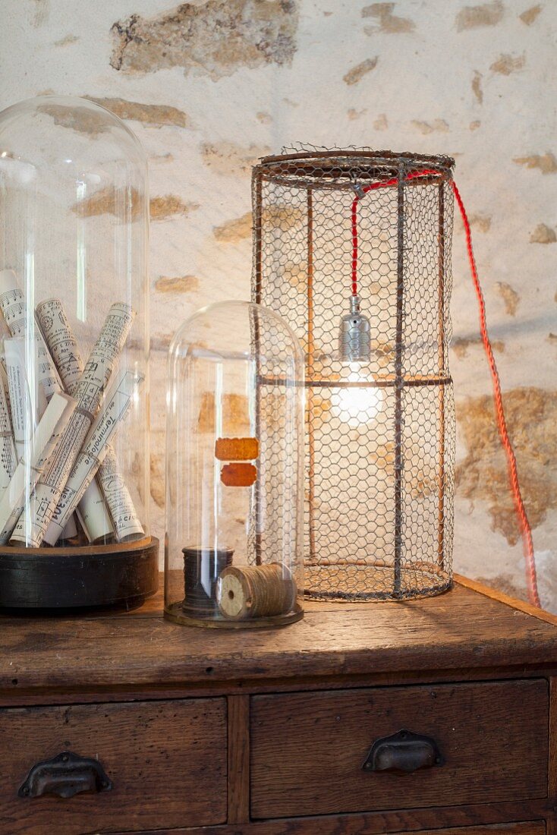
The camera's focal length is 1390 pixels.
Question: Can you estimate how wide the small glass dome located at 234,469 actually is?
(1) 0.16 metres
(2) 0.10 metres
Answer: 1

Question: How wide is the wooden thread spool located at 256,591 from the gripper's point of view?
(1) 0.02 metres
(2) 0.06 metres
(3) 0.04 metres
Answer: 2

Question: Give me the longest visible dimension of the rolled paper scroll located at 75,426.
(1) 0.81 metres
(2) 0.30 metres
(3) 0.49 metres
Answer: 2

